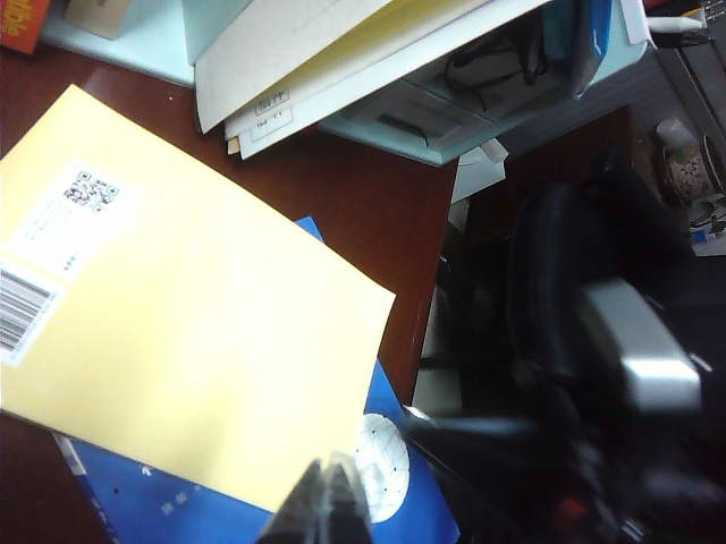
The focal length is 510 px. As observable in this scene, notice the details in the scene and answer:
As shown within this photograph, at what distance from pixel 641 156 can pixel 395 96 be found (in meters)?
0.860

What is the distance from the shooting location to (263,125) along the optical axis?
0.291 meters

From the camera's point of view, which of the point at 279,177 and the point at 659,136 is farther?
the point at 659,136

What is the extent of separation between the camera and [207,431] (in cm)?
23.3

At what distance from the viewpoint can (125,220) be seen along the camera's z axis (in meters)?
0.235

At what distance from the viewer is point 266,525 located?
9.58 inches

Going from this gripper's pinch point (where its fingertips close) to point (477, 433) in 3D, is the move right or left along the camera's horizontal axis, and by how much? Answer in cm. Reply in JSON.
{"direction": "right", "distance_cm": 6.3}

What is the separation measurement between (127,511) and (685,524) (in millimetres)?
257

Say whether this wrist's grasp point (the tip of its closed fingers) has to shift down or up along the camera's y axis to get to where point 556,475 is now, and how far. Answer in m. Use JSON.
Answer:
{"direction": "down", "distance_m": 0.061}

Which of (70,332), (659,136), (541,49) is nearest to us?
(70,332)

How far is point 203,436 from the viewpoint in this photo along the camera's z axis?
0.231m

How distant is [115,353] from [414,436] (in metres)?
0.149

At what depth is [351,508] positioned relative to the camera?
0.082 meters

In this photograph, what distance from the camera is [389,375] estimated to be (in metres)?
0.344

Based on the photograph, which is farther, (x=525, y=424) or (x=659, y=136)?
(x=659, y=136)

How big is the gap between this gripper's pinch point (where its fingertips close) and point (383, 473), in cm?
22.1

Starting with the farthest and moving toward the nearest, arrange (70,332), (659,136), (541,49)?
(659,136)
(541,49)
(70,332)

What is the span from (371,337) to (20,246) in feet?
0.606

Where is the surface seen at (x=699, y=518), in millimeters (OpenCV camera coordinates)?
(159, 120, 250)

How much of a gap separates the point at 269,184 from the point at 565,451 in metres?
0.224

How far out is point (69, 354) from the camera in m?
0.205

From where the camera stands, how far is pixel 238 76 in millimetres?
278

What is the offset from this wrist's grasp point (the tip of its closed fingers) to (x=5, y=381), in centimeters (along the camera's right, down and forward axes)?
(-12.5, 0.2, 9.3)

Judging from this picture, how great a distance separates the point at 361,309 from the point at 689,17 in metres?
0.295

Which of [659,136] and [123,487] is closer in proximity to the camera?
[123,487]

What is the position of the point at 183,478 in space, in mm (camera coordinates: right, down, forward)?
(-81, 88, 223)

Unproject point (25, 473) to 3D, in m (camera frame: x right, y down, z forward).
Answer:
(-0.131, 0.075, 0.194)
